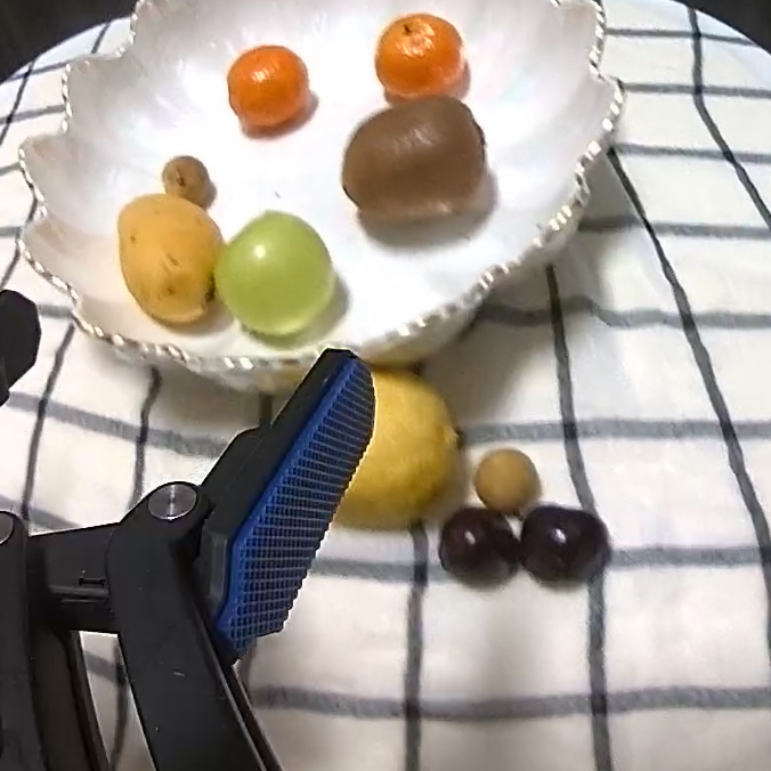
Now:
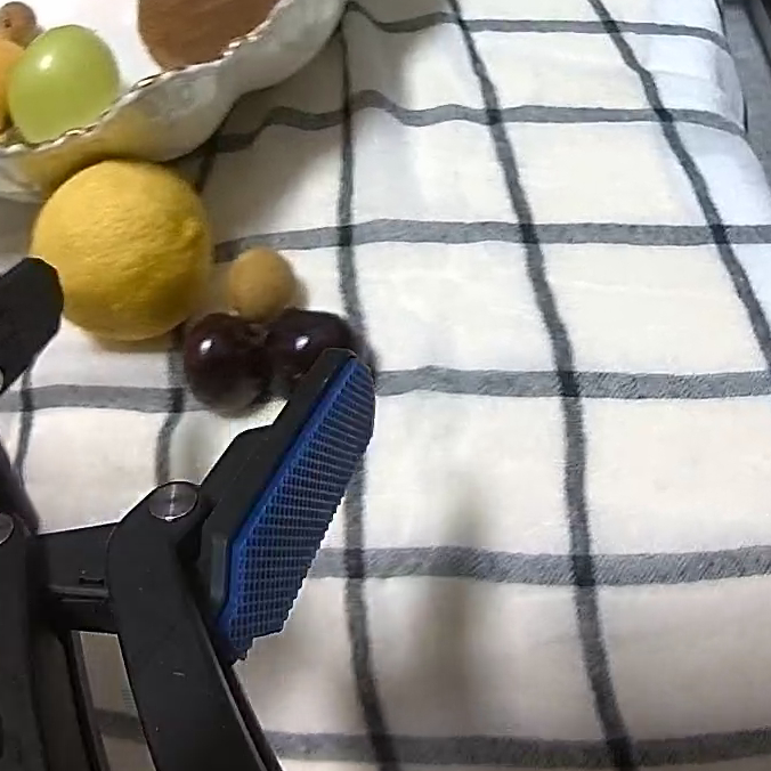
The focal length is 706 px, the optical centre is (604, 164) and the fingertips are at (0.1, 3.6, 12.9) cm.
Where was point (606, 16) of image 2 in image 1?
out of view
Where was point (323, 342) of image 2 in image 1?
[578, 535]
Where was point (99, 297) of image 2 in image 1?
[368, 497]
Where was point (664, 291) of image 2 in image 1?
out of view
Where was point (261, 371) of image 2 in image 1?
[516, 555]
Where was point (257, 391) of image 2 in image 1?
[508, 570]
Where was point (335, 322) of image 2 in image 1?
[584, 517]
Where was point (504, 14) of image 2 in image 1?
[684, 217]
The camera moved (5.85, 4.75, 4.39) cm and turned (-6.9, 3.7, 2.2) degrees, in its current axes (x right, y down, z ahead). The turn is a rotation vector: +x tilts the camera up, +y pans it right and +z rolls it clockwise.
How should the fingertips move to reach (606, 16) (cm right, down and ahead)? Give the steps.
Match in image 1: out of view, so can't triangulate
Depth ~ 29.2 cm
Right of the camera = (x - centre x) * depth / focal length = (606 - 604) * 29.2 / 706 = 0.1 cm
Down from the camera = (y - centre y) * depth / focal length = (16 - 164) * 29.2 / 706 = -6.1 cm
From the fingertips = (right, down, depth) - fingertips = (0.1, -6.1, 29.2) - (0.1, 3.6, 12.9) = (0.0, -9.7, 16.3) cm
Between the fingers? no
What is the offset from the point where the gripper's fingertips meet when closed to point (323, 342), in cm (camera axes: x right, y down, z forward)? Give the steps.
Match in image 1: (578, 535)
Lens distortion: too large to triangulate
Depth ~ 17.4 cm
Right of the camera ~ -7.5 cm
Down from the camera ~ 4.8 cm
From the fingertips = (right, down, depth) - fingertips = (-7.5, 4.8, 17.4) - (0.1, 3.6, 12.9) = (-7.6, 1.2, 4.5) cm
Between the fingers? no
